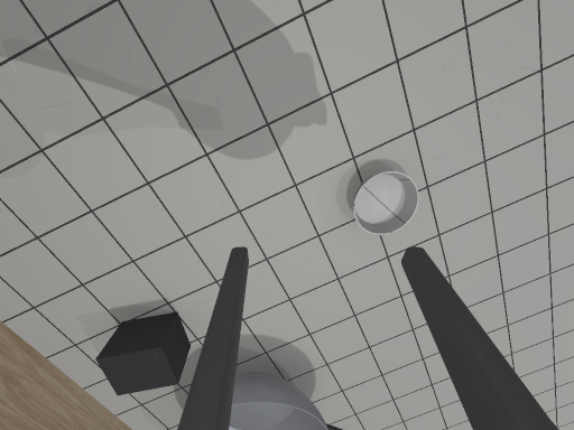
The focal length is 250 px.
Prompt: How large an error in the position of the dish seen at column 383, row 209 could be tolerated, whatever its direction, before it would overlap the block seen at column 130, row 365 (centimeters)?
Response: 19.5

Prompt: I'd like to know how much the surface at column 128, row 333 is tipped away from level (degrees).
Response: 90

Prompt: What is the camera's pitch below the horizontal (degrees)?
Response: 69

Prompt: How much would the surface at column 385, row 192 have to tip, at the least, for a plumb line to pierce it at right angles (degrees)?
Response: 0

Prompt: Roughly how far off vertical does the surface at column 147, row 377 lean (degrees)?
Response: 90

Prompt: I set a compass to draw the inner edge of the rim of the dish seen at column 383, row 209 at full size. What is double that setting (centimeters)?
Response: 5.4

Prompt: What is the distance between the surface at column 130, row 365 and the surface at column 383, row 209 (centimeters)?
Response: 26.0

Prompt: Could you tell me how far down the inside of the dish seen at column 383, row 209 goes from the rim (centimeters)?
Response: 1.2

